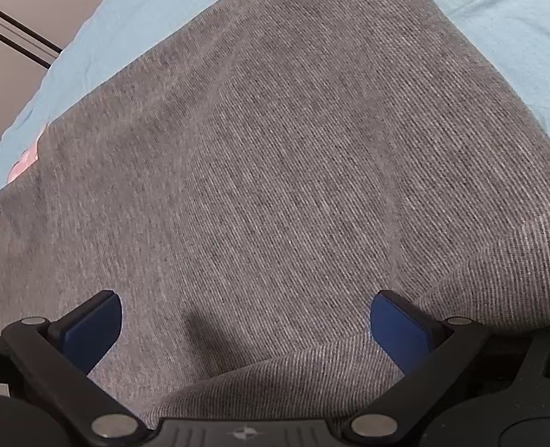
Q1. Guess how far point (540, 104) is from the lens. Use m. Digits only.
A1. 0.146

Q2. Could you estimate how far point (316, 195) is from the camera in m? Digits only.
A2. 0.173

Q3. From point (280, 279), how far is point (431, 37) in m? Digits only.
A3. 0.112

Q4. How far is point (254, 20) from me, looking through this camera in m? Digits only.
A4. 0.214

